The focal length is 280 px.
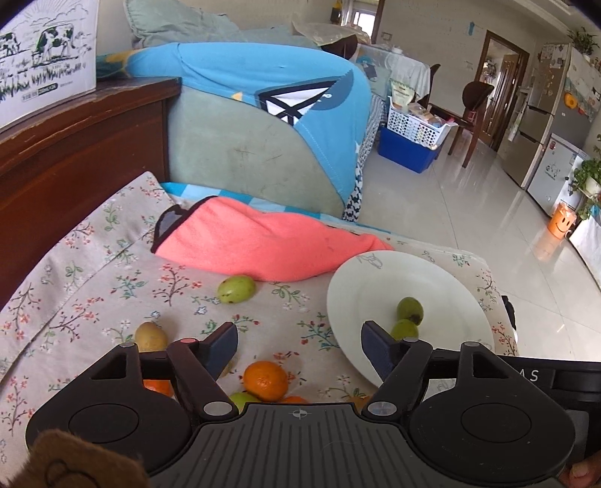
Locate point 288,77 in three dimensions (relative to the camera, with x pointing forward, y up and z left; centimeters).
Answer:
(32.0, 24.6, 1.8)

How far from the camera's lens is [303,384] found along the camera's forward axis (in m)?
0.21

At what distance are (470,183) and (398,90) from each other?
2.917 ft

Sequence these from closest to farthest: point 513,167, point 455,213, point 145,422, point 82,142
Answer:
point 145,422
point 82,142
point 455,213
point 513,167

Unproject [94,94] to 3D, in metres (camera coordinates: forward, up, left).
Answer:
(0.239, 0.213, 0.266)

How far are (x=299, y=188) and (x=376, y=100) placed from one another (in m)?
1.41

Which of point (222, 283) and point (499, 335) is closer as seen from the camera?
point (222, 283)

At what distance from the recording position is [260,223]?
335 mm

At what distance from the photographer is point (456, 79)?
3238 millimetres

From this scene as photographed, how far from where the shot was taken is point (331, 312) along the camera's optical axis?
0.851 feet

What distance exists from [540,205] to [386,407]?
296.1 centimetres

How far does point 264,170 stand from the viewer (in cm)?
41.7

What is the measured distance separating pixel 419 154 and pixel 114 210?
1683mm

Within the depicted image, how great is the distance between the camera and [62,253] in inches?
9.02

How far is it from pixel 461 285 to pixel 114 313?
40.5 centimetres

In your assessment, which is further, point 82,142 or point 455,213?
point 455,213

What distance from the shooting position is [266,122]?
1.207 ft

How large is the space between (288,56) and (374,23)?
4593mm

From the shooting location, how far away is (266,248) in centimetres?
30.2

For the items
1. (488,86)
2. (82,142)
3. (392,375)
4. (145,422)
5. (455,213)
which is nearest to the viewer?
(145,422)

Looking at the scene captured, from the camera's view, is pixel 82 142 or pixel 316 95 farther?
pixel 316 95

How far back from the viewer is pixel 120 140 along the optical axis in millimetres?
296

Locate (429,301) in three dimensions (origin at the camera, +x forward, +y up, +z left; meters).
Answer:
(0.310, -0.050, -0.152)
